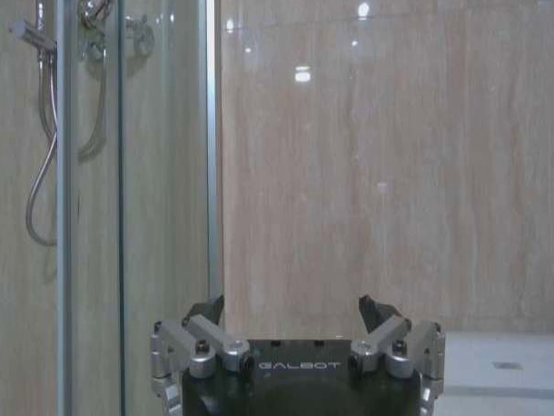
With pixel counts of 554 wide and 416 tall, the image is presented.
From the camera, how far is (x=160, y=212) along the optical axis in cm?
54.4

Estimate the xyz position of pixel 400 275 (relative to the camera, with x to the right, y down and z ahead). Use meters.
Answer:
(0.310, 0.129, 0.731)

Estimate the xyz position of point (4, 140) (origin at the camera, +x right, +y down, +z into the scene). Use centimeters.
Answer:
(-69.5, -12.9, 75.9)

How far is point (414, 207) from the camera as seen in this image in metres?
0.74

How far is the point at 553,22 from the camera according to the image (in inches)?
28.26

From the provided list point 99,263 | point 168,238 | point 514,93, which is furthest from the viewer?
point 514,93

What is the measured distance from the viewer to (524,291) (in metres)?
0.69

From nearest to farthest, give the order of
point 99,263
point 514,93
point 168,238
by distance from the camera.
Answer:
point 99,263, point 168,238, point 514,93

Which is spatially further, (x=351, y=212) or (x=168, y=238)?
(x=351, y=212)

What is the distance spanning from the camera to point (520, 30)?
72.6 centimetres

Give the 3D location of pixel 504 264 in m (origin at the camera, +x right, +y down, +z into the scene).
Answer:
(0.554, 0.104, 0.703)

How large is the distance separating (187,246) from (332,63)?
0.51 m

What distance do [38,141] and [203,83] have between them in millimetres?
427

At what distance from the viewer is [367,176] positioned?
756 millimetres

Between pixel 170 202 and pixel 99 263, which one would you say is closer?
pixel 99 263

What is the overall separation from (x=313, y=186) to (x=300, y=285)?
0.639 feet

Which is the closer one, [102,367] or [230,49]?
[102,367]

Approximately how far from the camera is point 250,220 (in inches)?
30.62

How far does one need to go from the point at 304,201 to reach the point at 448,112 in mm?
400

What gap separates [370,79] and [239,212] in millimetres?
431

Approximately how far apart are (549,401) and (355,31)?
687 mm

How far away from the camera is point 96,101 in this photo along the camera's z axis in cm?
40.2

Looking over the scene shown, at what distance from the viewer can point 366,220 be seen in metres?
0.75
